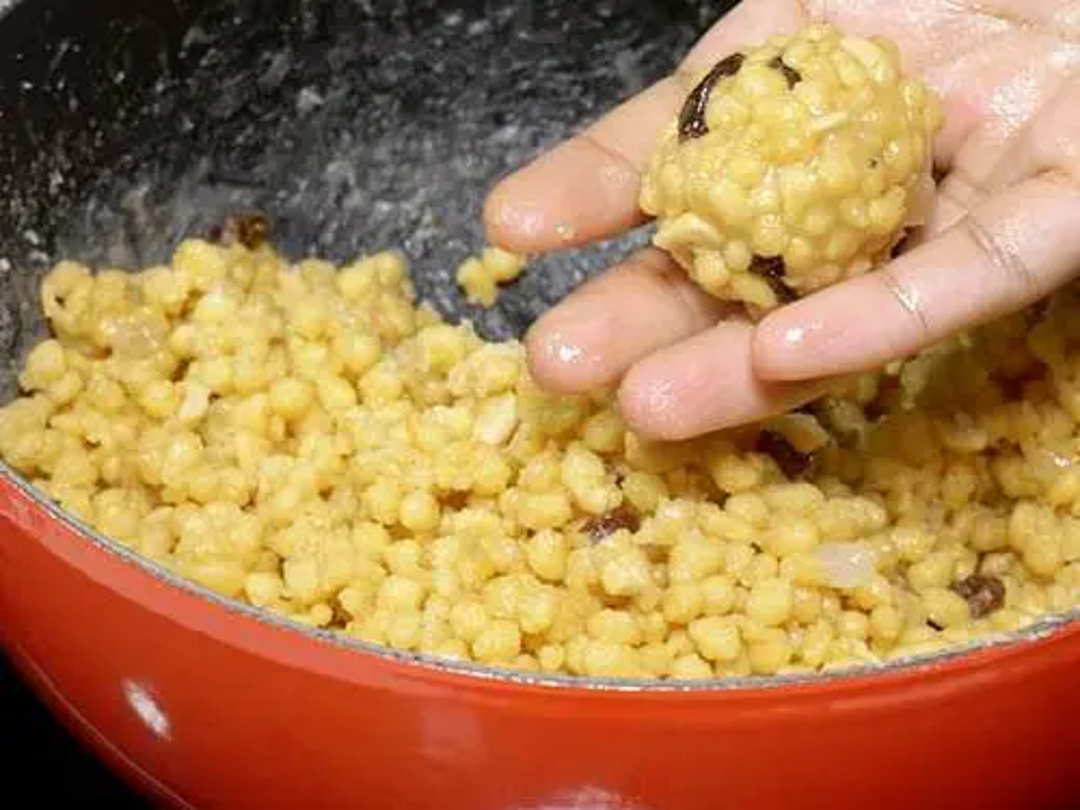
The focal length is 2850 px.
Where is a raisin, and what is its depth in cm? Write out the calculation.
Pixel: (700, 98)
Opposite edges: (679, 139), (733, 55)
Apparent size = √((733 − 679)² + (139 − 55)²) = 100 px
Actual size ≈ 1.4 cm
Depth = focal length × actual size / apparent size = 2850 × 1.4 / 100 = 39.9 cm
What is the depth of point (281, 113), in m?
0.49
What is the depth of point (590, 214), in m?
0.42
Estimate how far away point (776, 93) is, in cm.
39.1
